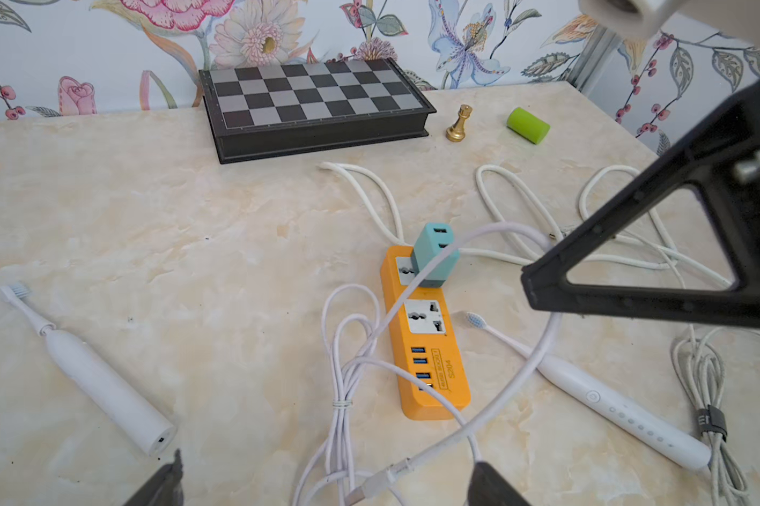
Someone who gets it right says the orange power strip is on which side of the gripper in the camera view, left or right?
Answer:
right
If I crop the image to keep only what lies right of the gripper, will the teal adapter still be in the crop?
Answer:
yes
With image rows numbered from the top starting at zero, is the row number of the orange power strip smaller than that of the teal adapter?
Answer:
no
